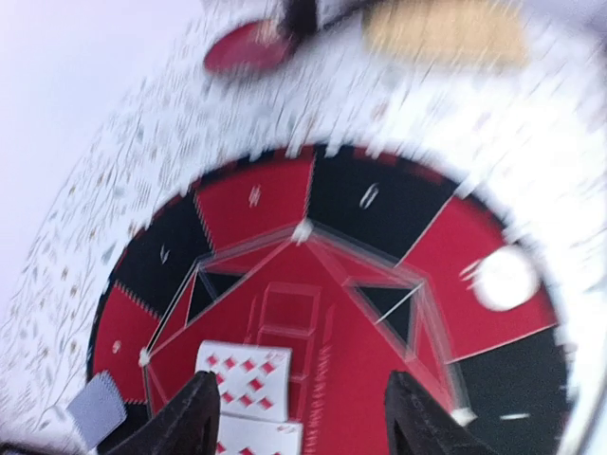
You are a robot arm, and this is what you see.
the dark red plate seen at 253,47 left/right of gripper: Left
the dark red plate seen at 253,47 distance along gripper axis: 41.9 cm
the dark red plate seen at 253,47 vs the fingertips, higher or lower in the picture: Higher
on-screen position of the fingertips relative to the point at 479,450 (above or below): Above
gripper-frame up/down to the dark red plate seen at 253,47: 13.7 cm up
